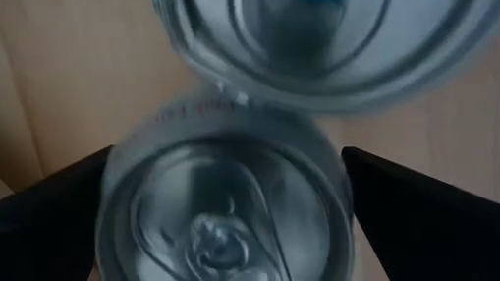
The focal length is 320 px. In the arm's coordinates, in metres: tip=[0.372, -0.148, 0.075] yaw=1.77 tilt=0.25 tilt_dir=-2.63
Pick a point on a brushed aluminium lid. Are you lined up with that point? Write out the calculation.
Brushed aluminium lid: pixel (338, 54)
Spot straight below the gripper: (236, 162)
Offset right in the image: about 0.015 m
Offset up in the image: about 0.034 m
Image right, in the arm's axes = (cos(yaw), sin(yaw)) = (cos(1.77), sin(1.77)) = (-0.198, 0.980)
Image up, in the arm's axes = (-sin(yaw), cos(yaw)) = (-0.980, -0.198)
Move = offset right * image right + offset up * image up = 0.015 * (-0.198, 0.980) + 0.034 * (-0.980, -0.198) = (-0.036, 0.008) m
Goal = tip + move = (0.372, -0.148) + (-0.036, 0.008) = (0.336, -0.140) m
Distance to move = sqrt((-0.036)^2 + 0.008^2) = 0.037 m
Lined up (within 0.02 m)? 0.037 >= 0.02, so no
